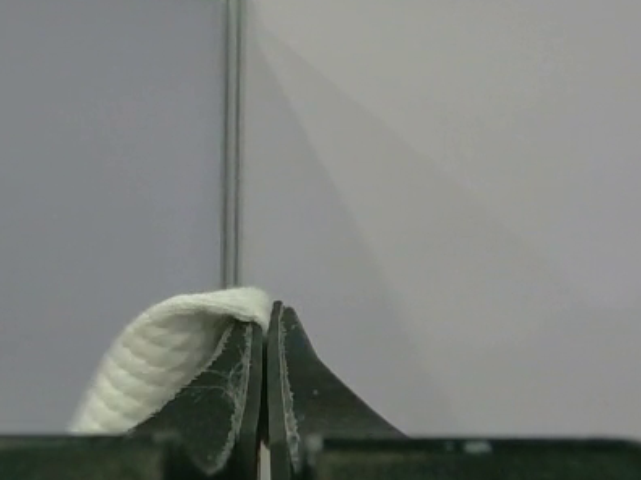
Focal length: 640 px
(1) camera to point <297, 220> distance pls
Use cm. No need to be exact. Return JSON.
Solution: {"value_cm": 105}
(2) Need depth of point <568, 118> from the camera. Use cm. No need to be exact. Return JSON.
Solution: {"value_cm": 74}
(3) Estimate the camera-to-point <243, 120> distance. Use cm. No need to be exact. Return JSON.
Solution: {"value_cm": 110}
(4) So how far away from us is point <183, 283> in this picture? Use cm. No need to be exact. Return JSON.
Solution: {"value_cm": 112}
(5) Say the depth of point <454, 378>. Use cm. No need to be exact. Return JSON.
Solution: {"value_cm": 89}
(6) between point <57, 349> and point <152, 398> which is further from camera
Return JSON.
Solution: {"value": "point <57, 349>"}
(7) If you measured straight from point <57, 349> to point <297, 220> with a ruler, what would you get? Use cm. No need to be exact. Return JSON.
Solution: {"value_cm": 43}
